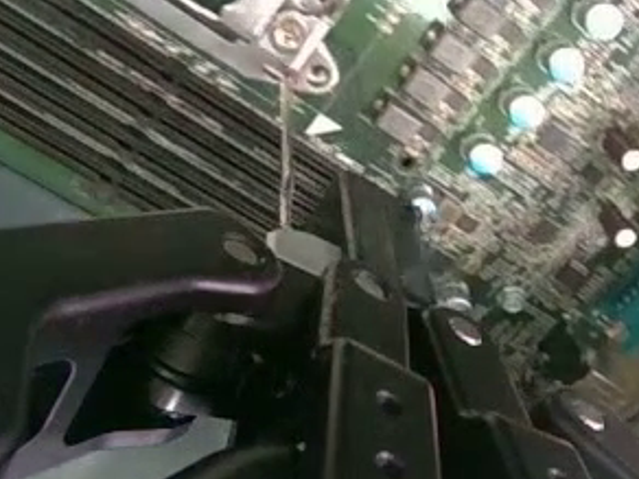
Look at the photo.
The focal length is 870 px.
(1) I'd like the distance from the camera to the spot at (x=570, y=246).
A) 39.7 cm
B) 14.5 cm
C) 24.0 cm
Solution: C)
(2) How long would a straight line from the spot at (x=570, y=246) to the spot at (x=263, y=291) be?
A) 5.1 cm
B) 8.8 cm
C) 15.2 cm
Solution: C)
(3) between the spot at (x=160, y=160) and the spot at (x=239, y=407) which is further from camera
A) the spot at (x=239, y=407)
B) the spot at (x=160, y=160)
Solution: B)
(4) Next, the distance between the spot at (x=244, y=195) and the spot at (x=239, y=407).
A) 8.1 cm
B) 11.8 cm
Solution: B)
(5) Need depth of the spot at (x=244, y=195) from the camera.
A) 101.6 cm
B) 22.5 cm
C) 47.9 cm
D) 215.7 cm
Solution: B)
